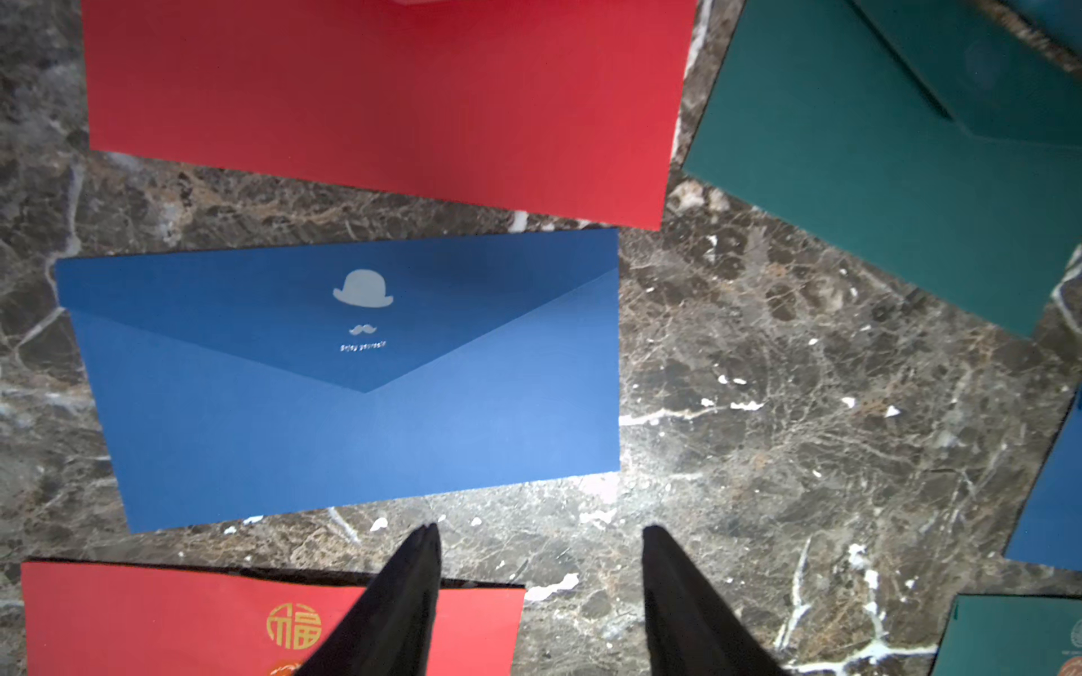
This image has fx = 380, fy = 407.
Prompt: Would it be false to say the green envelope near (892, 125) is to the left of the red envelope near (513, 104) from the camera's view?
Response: Yes.

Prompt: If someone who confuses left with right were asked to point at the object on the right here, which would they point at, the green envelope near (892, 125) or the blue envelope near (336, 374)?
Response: The blue envelope.

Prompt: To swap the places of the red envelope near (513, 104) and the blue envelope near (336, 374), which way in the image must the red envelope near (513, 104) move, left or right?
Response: Left.

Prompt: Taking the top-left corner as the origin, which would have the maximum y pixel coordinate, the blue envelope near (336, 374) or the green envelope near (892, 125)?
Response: The blue envelope.

